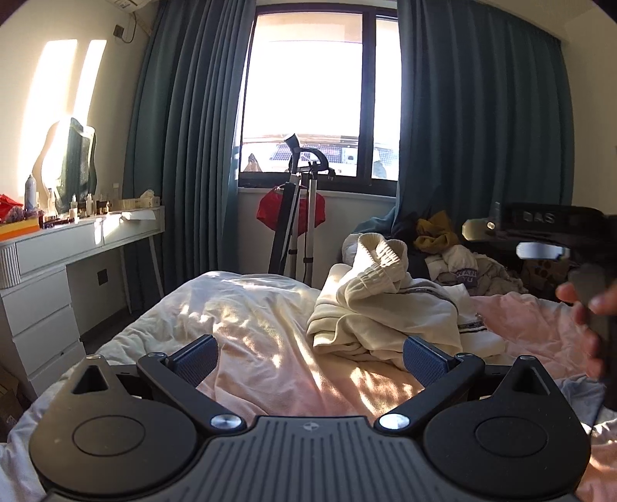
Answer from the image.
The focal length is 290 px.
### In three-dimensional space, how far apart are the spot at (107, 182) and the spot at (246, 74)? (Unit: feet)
3.8

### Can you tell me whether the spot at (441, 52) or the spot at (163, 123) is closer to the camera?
spot at (441, 52)

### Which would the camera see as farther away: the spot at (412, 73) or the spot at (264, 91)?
spot at (264, 91)

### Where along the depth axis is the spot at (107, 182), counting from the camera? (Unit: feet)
4.8

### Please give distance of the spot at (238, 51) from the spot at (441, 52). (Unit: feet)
4.3

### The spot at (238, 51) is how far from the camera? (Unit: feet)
4.7

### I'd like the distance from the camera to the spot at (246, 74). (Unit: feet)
5.1

